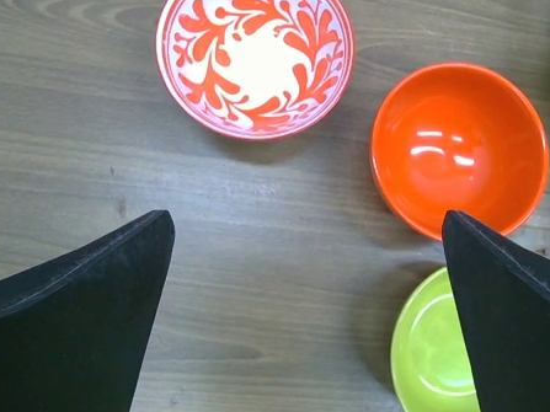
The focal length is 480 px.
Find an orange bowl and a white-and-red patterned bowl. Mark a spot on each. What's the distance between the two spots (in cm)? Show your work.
Orange bowl: at (459, 143), depth ≈ 32.0 cm
White-and-red patterned bowl: at (256, 36), depth ≈ 32.4 cm
Offset in the image plane ≈ 15.3 cm
Depth offset = 32.4 - 32.0 = 0.4 cm
Straight-line distance = √(offset in the image plane² + depth offset²) = √(15.3² + 0.4²) = 15.3 cm
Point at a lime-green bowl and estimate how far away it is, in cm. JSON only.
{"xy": [431, 368], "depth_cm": 31.3}
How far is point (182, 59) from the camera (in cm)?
29.5
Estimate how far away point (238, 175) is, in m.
0.323
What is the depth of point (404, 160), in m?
0.313
